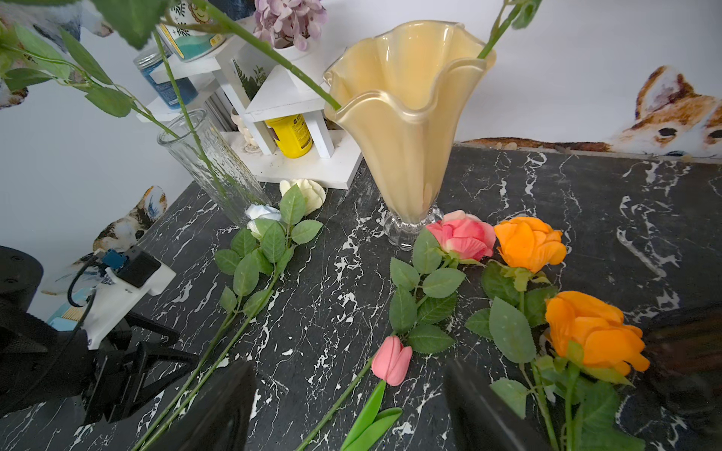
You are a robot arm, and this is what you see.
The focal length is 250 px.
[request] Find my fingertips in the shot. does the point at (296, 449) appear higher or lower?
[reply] Lower.
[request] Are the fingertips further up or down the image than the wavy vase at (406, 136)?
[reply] Down.
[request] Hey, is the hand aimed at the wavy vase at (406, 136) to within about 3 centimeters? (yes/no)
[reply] No.
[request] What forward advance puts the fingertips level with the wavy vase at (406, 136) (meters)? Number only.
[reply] 0.157
